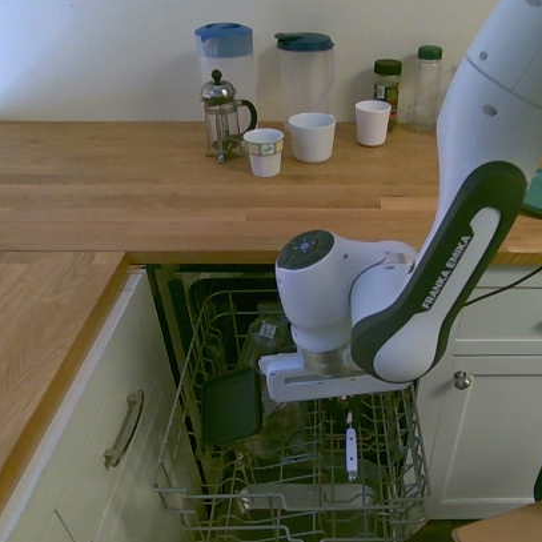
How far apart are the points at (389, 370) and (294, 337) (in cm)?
15.4
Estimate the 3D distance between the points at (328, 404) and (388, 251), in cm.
26.7
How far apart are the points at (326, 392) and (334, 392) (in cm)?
1.1
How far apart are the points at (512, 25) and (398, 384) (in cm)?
44.4
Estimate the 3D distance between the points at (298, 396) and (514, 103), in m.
0.46
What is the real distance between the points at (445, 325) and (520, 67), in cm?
23.7
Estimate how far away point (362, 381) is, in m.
0.72
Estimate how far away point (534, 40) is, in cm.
42.0
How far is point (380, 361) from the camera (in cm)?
54.1
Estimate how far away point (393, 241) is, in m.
0.63
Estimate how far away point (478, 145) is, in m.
0.46
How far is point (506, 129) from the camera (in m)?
0.45
